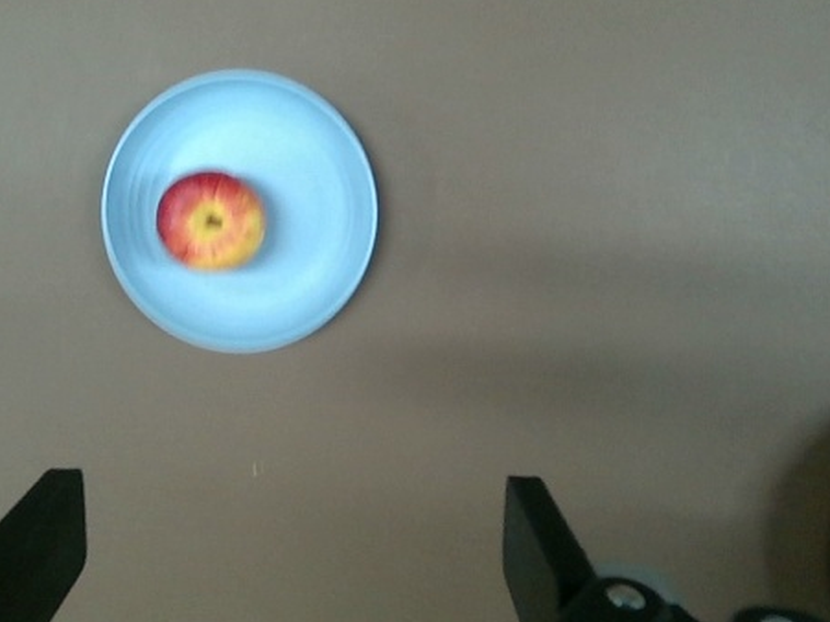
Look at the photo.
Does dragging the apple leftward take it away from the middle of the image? Yes.
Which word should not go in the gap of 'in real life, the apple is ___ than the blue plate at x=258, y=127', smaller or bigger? Bigger.
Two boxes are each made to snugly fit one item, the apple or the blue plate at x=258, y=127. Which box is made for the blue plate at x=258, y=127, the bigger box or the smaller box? The bigger box.
